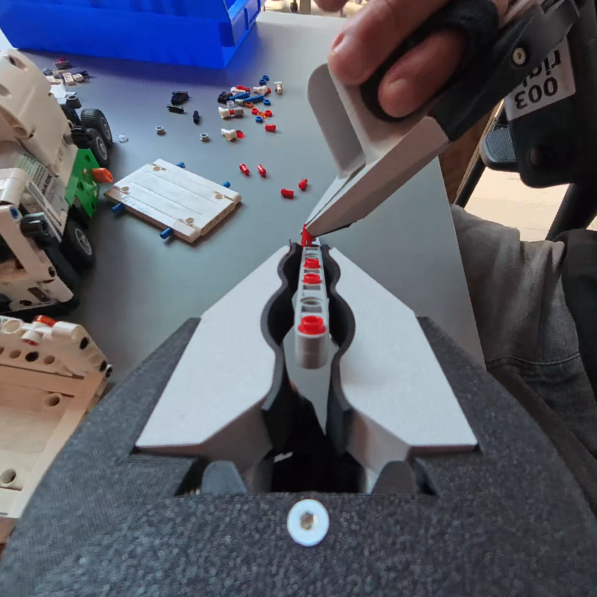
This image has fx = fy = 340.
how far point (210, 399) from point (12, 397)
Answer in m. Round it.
About 0.15 m.
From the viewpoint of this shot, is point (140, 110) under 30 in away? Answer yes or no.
Yes.
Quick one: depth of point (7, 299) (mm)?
About 178 mm.
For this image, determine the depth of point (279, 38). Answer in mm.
About 470 mm.
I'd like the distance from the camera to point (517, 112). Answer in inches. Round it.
About 7 in.
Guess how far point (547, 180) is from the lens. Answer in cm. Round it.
About 19 cm.
